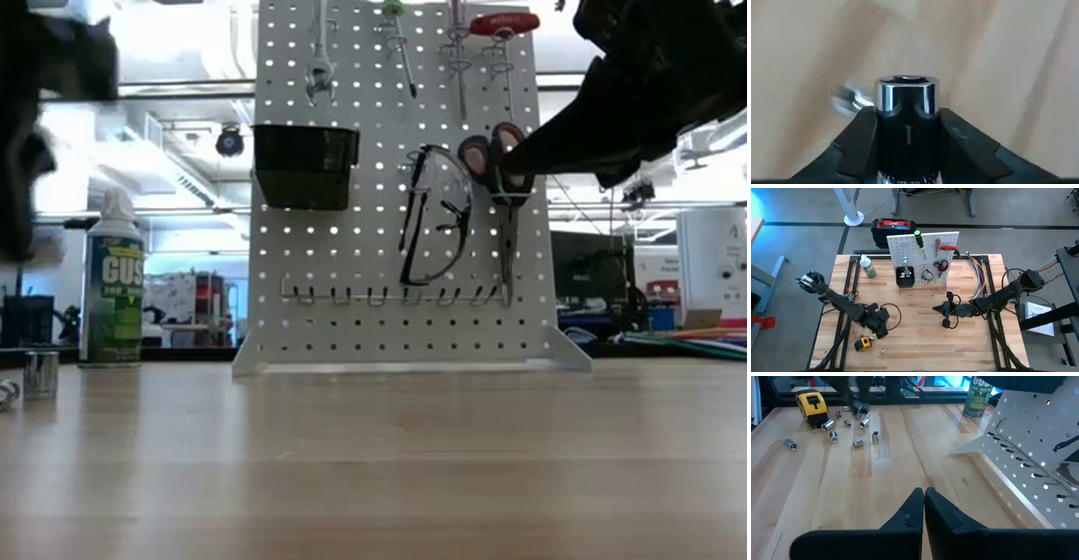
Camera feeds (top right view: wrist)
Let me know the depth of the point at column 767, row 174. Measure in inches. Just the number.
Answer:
6.8
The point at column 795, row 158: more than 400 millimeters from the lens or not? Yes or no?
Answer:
no
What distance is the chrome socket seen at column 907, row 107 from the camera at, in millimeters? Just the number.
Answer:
88
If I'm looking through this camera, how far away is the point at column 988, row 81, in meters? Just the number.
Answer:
0.187
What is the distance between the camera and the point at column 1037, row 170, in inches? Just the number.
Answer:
2.7
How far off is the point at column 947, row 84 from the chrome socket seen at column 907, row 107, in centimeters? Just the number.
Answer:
9.9
